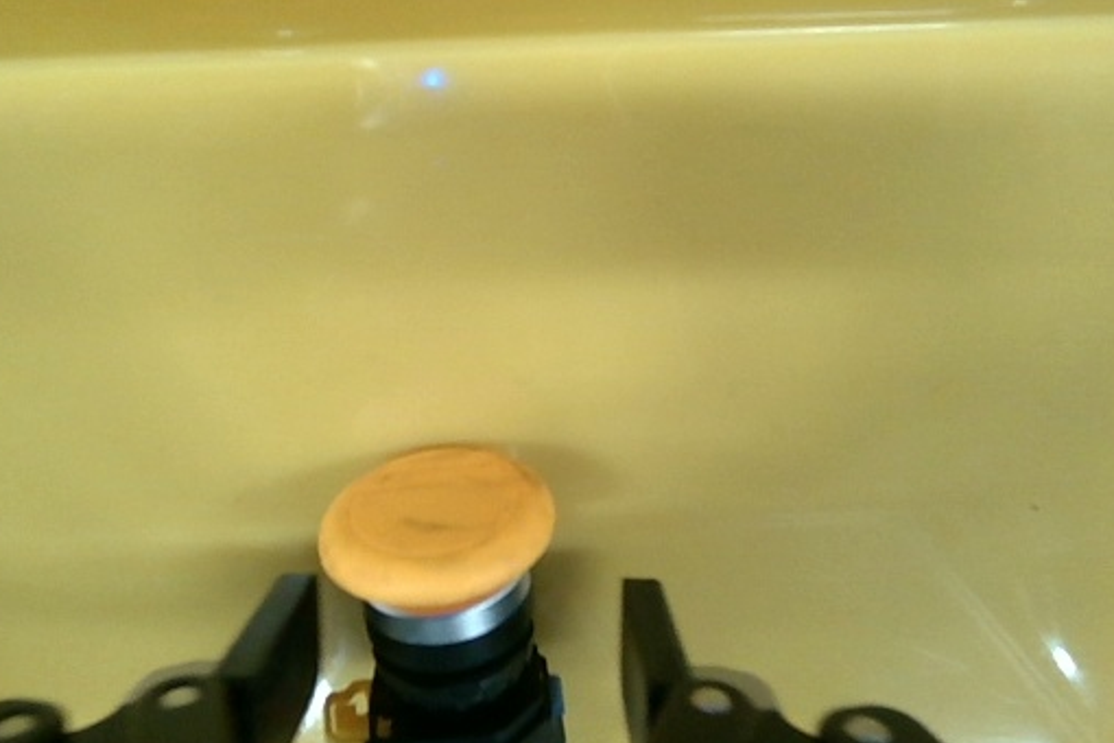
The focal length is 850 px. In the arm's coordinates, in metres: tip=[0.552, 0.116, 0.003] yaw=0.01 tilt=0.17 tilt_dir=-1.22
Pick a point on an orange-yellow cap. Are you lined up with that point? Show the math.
Orange-yellow cap: pixel (440, 525)
Spot straight below the gripper: (476, 623)
Offset right in the picture ≈ -0.006 m
Offset up in the picture ≈ 0.030 m
Picture right, in the arm's axes = (cos(yaw), sin(yaw)) = (cos(0.01), sin(0.01)) = (1.000, 0.010)
Picture up, in the arm's axes = (-sin(yaw), cos(yaw)) = (-0.010, 1.000)
Move = offset right × picture right + offset up × picture up = -0.006 × (1.000, 0.010) + 0.030 × (-0.010, 1.000) = (-0.006, 0.030) m
New position = tip + move = (0.552, 0.116) + (-0.006, 0.030) = (0.546, 0.146) m
Distance to move = √((-0.006)² + 0.030²) = 0.031 m
Lined up (within 0.02 m)? 0.031 ≥ 0.02, so no
